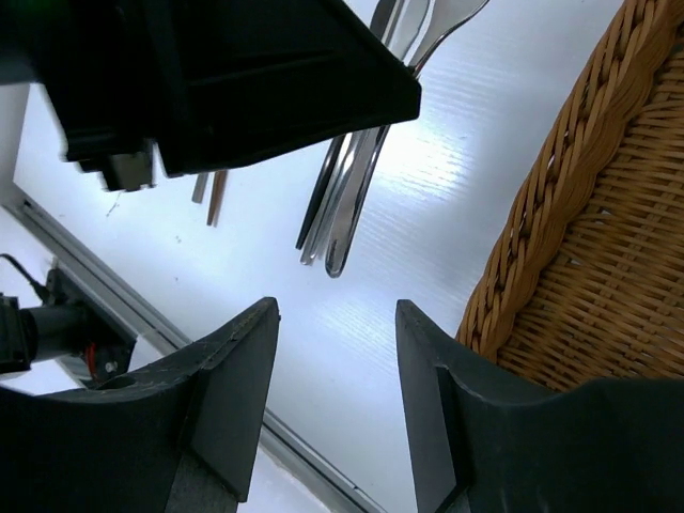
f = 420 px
quick q: the spot at pixel [456, 141] under 200 millimeters from the cam? Answer: No
What's the depth of the spot at pixel [181, 228] in this frame, in mm? No need to be exact. Just the number. Answer: 421
Camera distance of the spot at pixel [571, 61], in mm? No need to be exact. Just the number. Answer: 241
The spot at pixel [181, 228] and the spot at pixel [483, 246]: distance, in mm? No need to be exact. Just the number. Answer: 299
The spot at pixel [571, 61] is how far from the spot at pixel [456, 141], in mm? No need to be exact. Just the number. Answer: 78
How far is the spot at pixel [418, 213] located from the spot at pixel [518, 323], in mm? No need to be exact. Just the number. Answer: 97
